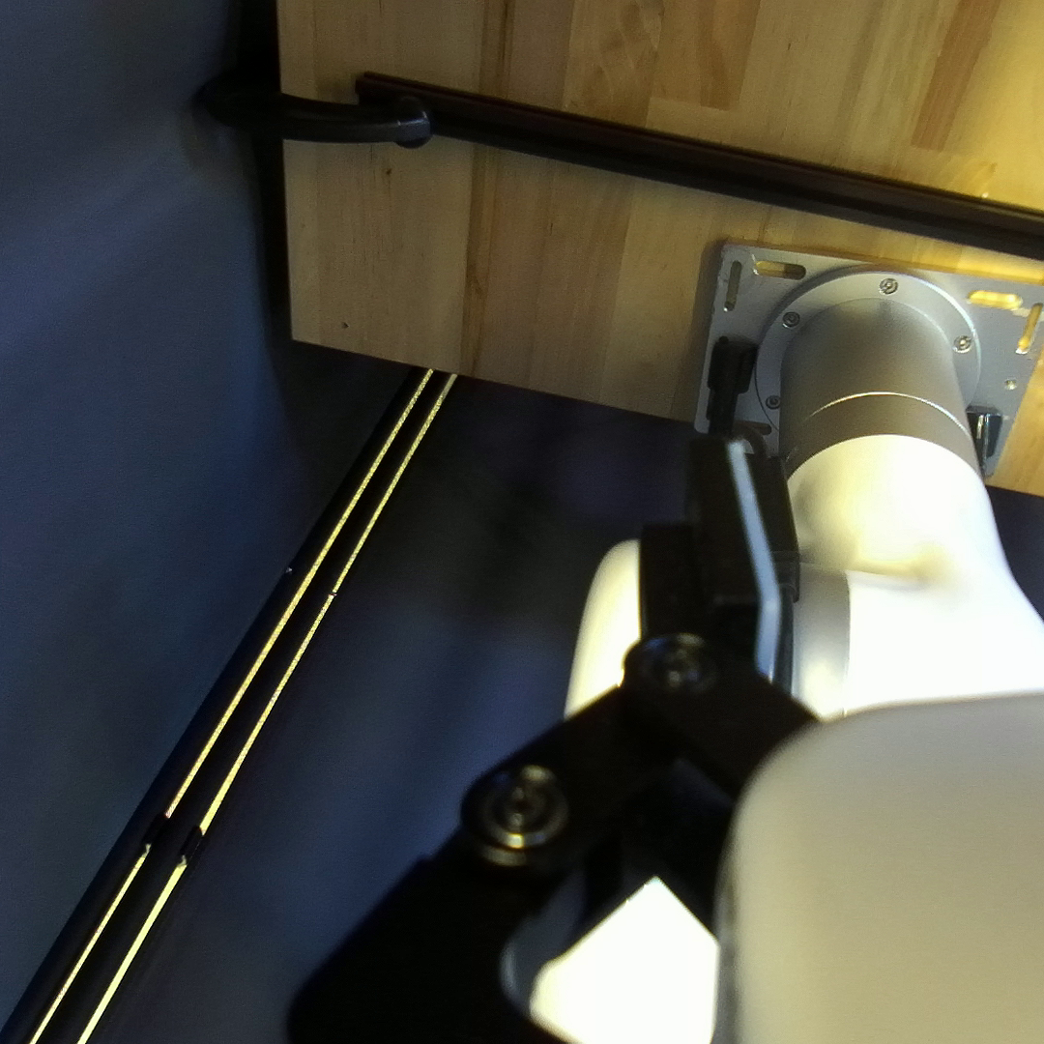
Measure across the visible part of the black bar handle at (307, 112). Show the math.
Physical span ≈ 11.9 cm
Edge pixels: (197, 98), (432, 129)
Apparent span = √((432 - 197)² + (129 - 98)²) = 237 px
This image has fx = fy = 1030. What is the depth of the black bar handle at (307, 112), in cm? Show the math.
Depth = focal length × physical span / apparent span = 1030 × 11.9 / 237 = 51.7 cm
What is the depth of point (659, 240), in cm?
56.6
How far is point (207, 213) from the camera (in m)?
0.551
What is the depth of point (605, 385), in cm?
62.5
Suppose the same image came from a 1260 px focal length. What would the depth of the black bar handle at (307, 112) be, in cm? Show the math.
Depth = focal length × physical span / apparent span = 1260 × 11.9 / 237 = 63.3 cm
